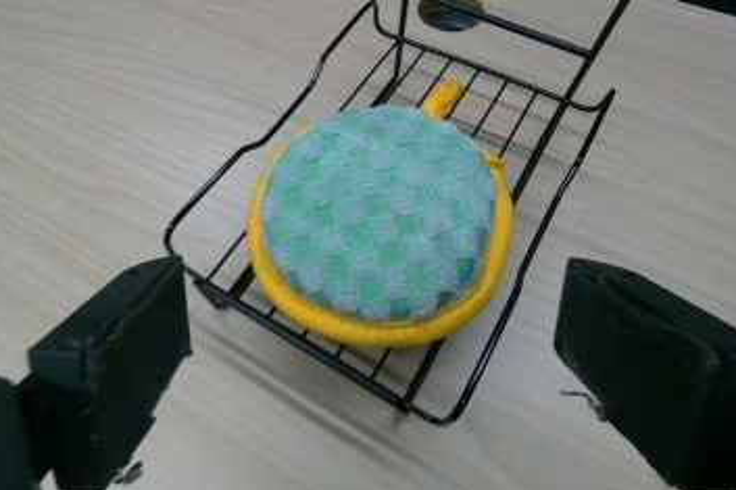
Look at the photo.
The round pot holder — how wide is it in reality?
The true width of the round pot holder is 11.9 cm.

